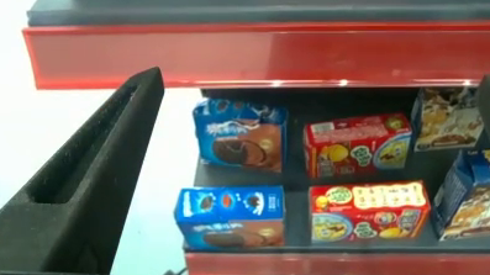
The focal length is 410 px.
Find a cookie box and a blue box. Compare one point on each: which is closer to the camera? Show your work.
Cookie box: at (363, 210), depth ≈ 50.2 cm
Blue box: at (242, 128), depth ≈ 58.2 cm
Compare the depths: 50.2 < 58.2
Closer: cookie box
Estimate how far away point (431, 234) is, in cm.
55.5
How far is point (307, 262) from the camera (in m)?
0.551
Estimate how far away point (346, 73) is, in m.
0.254
